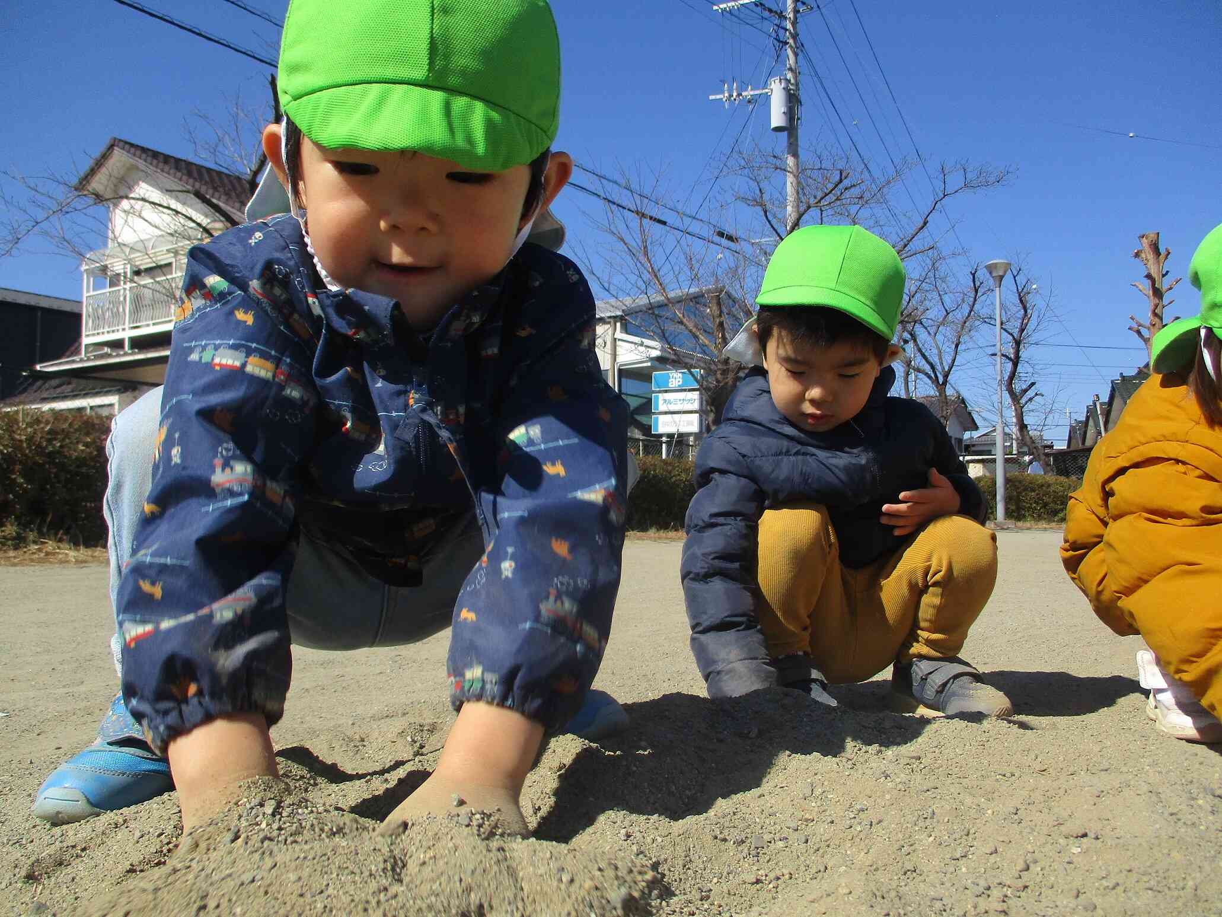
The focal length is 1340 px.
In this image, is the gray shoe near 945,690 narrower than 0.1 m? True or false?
true
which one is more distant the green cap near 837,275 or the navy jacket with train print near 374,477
green cap
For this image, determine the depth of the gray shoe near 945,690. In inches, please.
55.5
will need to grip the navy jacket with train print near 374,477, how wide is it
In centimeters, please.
40.0
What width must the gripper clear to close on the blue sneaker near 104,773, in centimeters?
6.0
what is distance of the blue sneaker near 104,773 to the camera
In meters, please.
1.133
